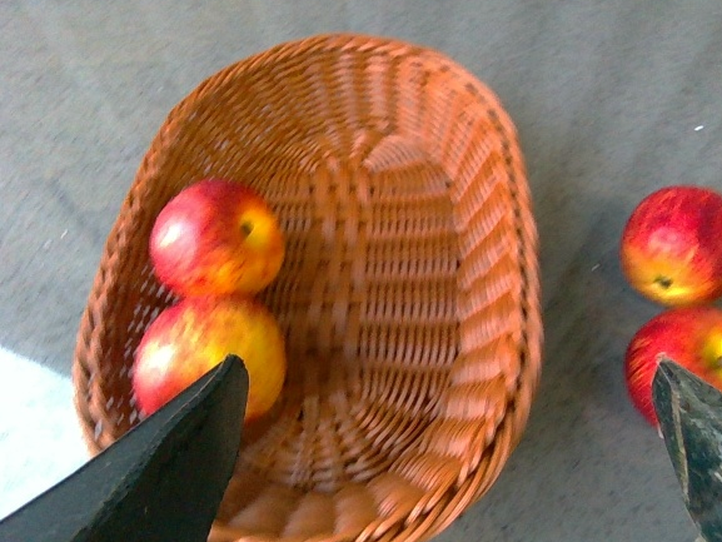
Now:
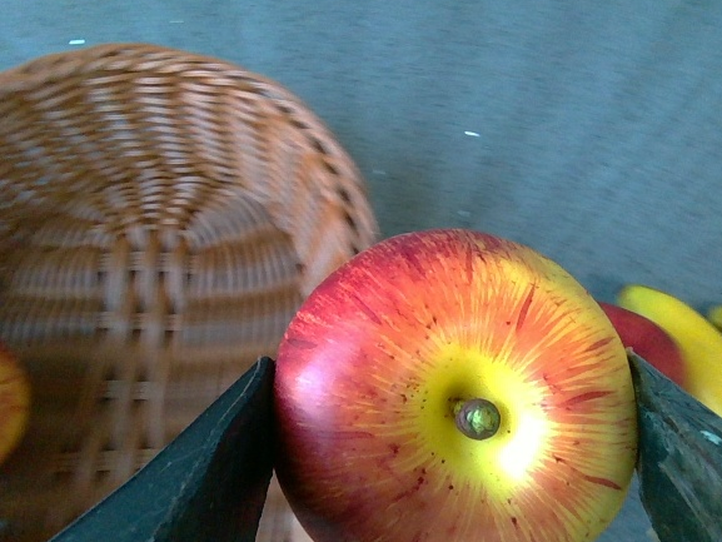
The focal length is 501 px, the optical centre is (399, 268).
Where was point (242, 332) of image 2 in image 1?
[414, 221]
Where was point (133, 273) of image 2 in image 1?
[333, 187]
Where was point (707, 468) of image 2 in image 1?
on the gripper
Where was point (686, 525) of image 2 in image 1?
on the gripper
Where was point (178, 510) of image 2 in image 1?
on the gripper
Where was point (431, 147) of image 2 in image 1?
[530, 111]
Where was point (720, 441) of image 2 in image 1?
on the gripper
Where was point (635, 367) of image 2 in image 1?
on the gripper
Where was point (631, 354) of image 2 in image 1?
on the gripper
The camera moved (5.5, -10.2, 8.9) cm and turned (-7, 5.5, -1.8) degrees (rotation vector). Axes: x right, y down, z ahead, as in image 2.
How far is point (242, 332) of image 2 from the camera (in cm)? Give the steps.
Same point in image 1: (414, 221)
Lens distortion: small
With the camera's turn undone = (414, 221) rotated by (7, -5.5, 1.8) degrees = (368, 158)
Shift in y = 158 - 332 = -174 px
Pixels from centre = 158 - 268 = -110 px
Depth = (focal length × move down - pixels from centre × move ahead) / shift = (501 × (-10.2) - (-110) × 8.9) / (-174) = (-5110.2 - (-979)) / (-174) = -4131.2 / (-174) = 23.7 cm
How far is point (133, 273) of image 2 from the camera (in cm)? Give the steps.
Same point in image 1: (333, 187)
Lens distortion: small
With the camera's turn undone = (333, 187) rotated by (7, -5.5, 1.8) degrees = (284, 118)
Shift in y = 118 - 273 = -155 px
Pixels from centre = 118 - 268 = -150 px
Depth = (focal length × move down - pixels from centre × move ahead) / shift = (501 × (-10.2) - (-150) × 8.9) / (-155) = (-5110.2 - (-1335)) / (-155) = -3775.2 / (-155) = 24.4 cm
